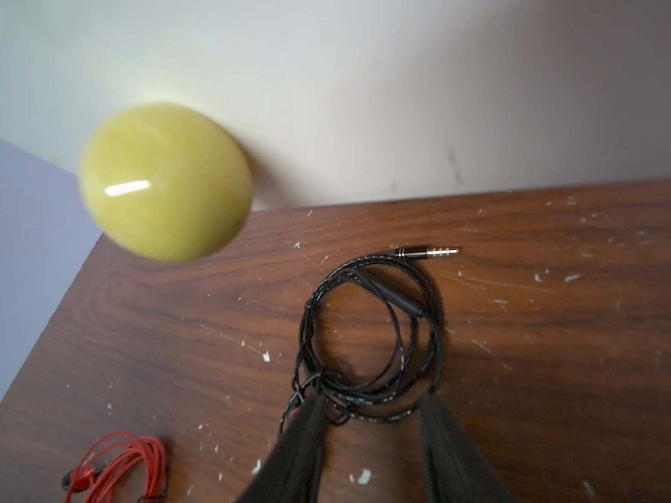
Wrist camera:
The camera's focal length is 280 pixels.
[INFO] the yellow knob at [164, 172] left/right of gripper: left
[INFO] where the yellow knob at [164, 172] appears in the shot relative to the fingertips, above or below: above
